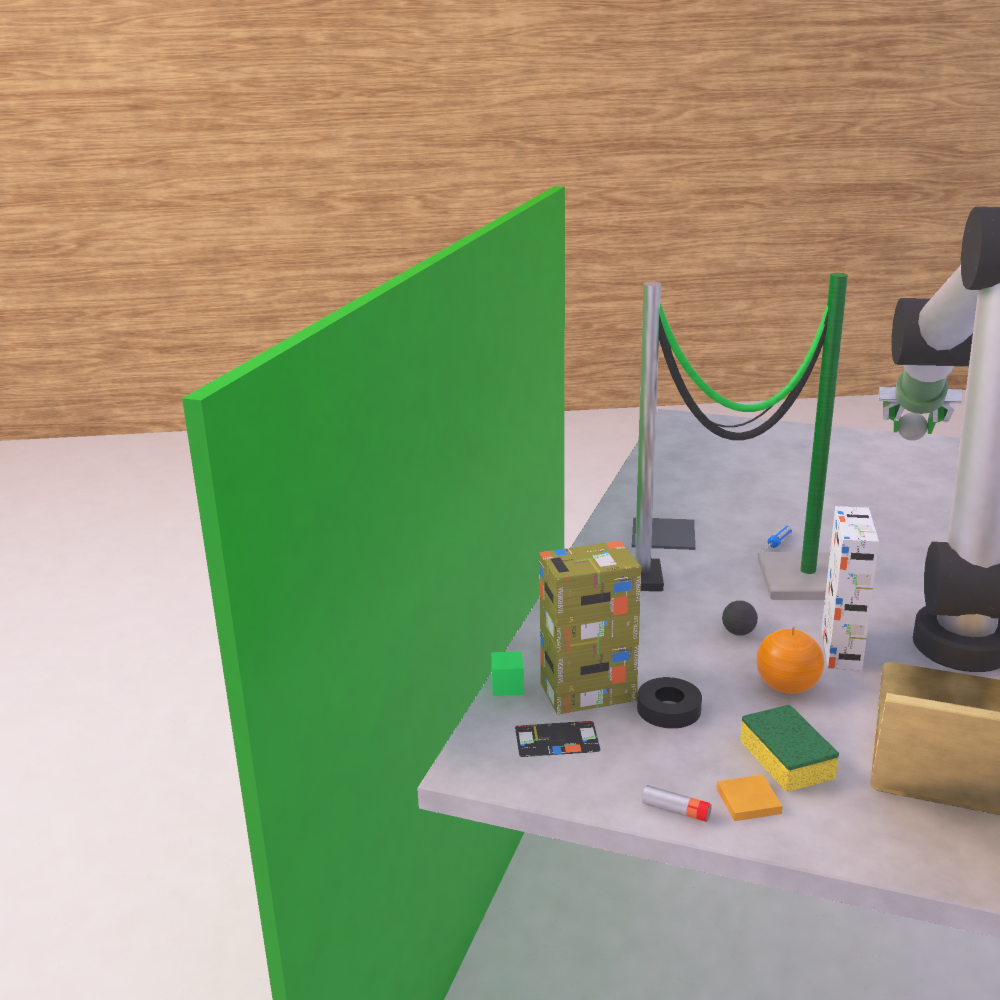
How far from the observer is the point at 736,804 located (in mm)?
1087

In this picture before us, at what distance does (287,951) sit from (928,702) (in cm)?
80.5

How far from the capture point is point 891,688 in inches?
49.31

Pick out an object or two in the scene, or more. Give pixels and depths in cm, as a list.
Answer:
- ball [912, 426]: 166.9 cm
- card [557, 738]: 120.3 cm

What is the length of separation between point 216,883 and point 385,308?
1.331 meters

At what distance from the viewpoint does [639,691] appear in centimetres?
124.6

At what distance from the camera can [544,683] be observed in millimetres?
1279

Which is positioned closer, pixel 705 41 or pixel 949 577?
pixel 949 577

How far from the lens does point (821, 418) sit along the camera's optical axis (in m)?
1.397

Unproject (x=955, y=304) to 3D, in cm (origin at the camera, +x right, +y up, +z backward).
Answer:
(53.1, 22.8, -131.2)

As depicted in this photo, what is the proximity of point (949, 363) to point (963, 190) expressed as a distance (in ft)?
10.493

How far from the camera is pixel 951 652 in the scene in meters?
1.295

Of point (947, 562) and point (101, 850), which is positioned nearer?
point (947, 562)

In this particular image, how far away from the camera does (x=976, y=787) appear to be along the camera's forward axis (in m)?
1.043

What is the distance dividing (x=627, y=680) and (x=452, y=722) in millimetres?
597

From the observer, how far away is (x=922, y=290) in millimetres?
4412

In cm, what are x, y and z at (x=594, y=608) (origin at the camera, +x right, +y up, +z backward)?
(10.0, -11.5, -119.7)

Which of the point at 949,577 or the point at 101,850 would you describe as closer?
the point at 949,577
